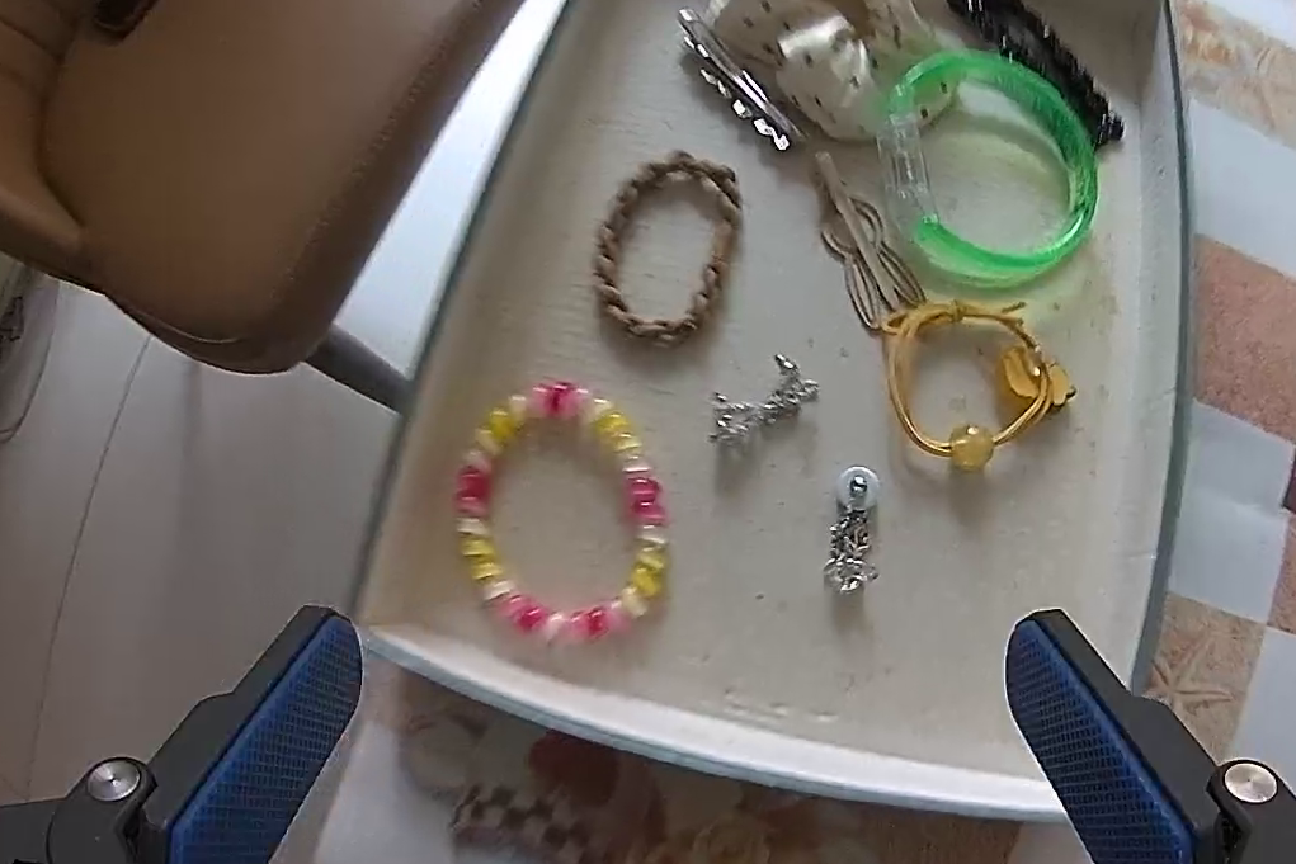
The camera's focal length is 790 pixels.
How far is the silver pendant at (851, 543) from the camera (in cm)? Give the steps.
Physical size ≈ 3.7 cm
Edge pixels: (850, 594), (854, 466)
Size in the image = √((854 - 850)² + (594 - 466)²) = 128 px
Distance = focal length · physical size / size in the image = 790 · 3.7 / 128 = 22.8 cm
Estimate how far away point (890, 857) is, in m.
0.192
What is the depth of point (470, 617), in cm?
21.9
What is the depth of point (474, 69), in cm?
46.8
